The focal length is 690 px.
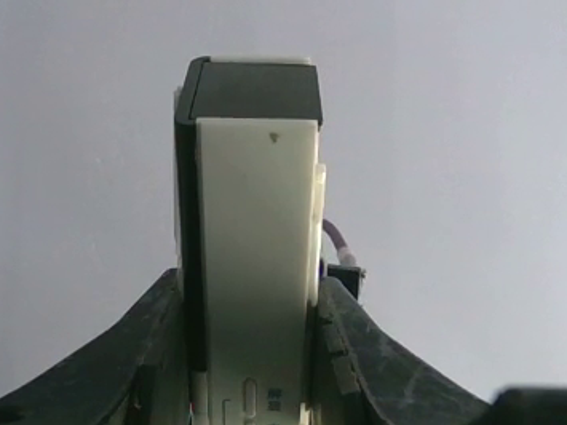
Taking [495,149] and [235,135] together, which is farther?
[495,149]

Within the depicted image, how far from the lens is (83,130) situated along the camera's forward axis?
810 mm

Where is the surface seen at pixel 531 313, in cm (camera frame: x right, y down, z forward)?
(32.3, 13.3, 91.7)

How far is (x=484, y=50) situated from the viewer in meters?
0.90

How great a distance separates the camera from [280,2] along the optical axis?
0.85 metres

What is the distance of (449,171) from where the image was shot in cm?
89.5

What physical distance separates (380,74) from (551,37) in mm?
240

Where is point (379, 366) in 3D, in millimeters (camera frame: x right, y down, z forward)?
(13, 20, 92)

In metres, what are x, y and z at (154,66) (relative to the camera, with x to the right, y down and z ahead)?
(-0.157, -0.177, 0.825)

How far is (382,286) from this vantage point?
2.894 ft

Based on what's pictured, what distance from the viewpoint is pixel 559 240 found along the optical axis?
923mm

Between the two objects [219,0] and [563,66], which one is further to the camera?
[563,66]

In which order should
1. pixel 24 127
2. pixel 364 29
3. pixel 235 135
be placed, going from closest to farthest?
1. pixel 235 135
2. pixel 24 127
3. pixel 364 29

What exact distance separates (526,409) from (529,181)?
0.93m

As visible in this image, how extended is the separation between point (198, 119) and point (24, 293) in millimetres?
765

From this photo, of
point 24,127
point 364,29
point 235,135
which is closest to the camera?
point 235,135

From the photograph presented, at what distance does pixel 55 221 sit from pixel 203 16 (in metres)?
0.30

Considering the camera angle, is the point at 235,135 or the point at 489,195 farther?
the point at 489,195

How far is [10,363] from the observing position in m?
0.80

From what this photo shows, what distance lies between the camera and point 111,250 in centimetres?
81.7

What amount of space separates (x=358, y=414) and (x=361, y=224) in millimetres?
805

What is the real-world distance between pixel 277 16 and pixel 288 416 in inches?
30.40

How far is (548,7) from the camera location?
3.001 feet
